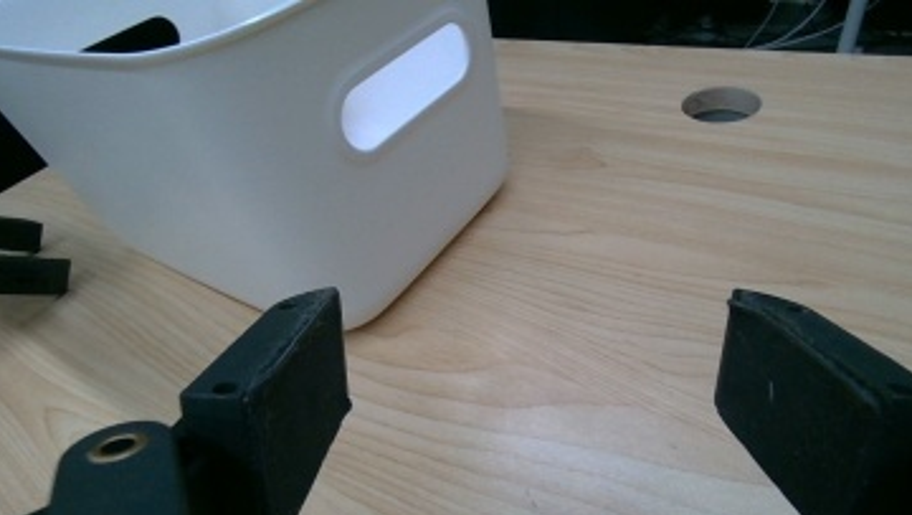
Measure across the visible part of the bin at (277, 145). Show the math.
Real size ≈ 25.1 cm
Edges: (49, 163), (505, 163)
Apparent size = 505 - 49 = 456 px
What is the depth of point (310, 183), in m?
0.214
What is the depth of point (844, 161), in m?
0.305
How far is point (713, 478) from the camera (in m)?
0.196
